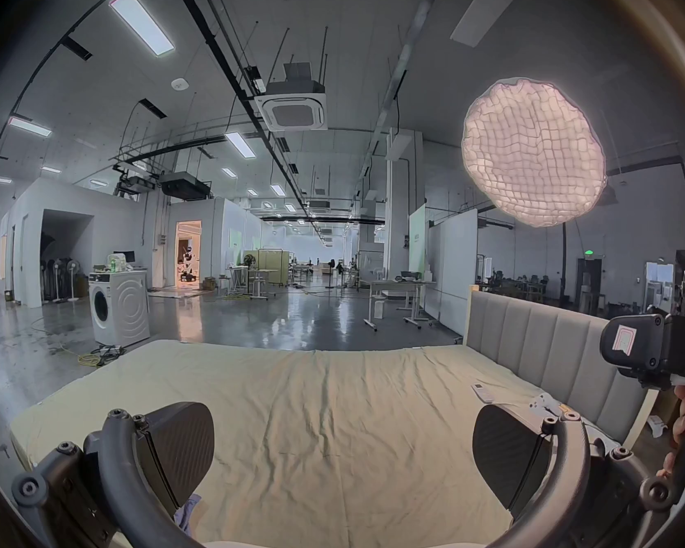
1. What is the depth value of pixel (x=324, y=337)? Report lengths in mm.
Maybe 3063 millimeters.
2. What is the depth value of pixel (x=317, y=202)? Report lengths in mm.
Maybe 8070 millimeters.
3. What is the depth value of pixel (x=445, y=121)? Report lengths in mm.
Maybe 5242 millimeters.
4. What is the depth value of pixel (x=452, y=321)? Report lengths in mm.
Maybe 3242 millimeters.
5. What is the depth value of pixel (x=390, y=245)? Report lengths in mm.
Maybe 6388 millimeters.
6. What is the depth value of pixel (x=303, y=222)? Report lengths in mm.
Maybe 7754 millimeters.
